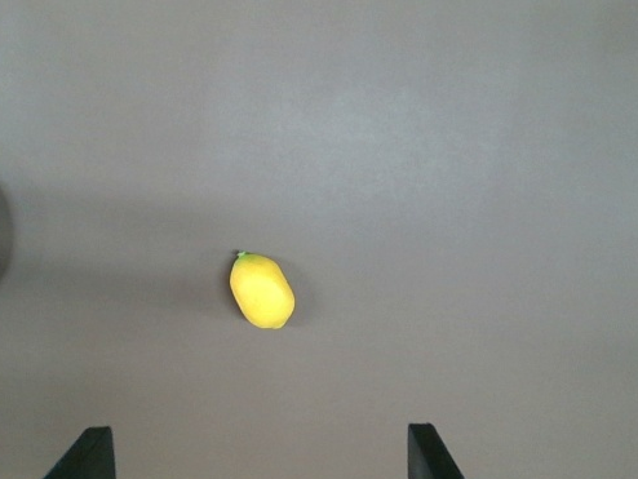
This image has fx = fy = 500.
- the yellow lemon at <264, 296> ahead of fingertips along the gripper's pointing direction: 14.2 inches
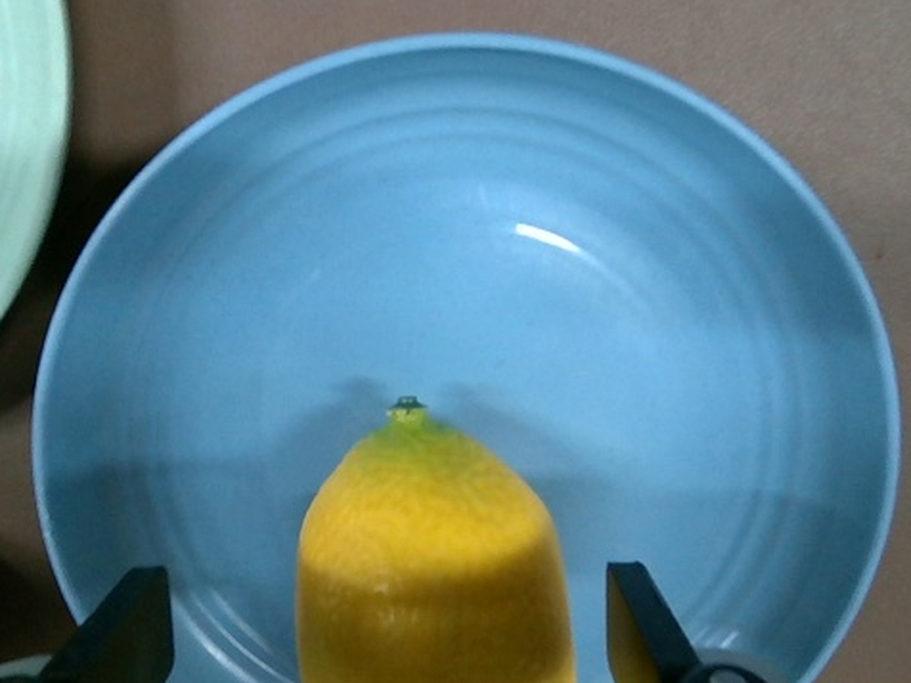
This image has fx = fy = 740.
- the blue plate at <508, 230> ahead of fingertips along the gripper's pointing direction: 0.8 inches
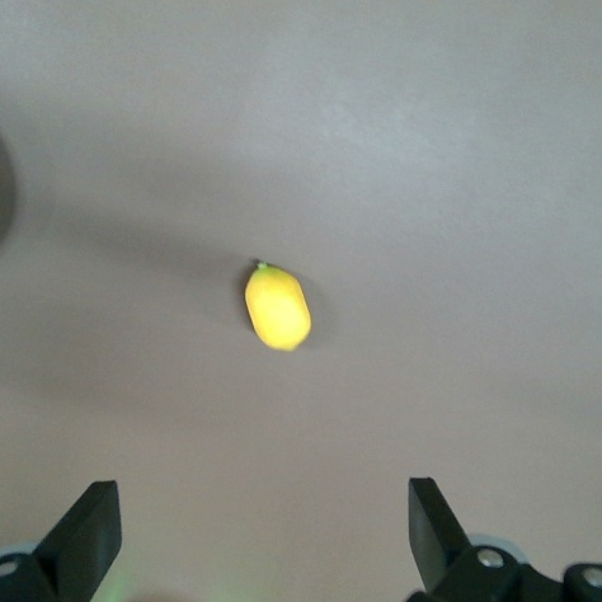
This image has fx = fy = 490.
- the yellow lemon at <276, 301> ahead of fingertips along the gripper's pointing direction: 12.4 inches
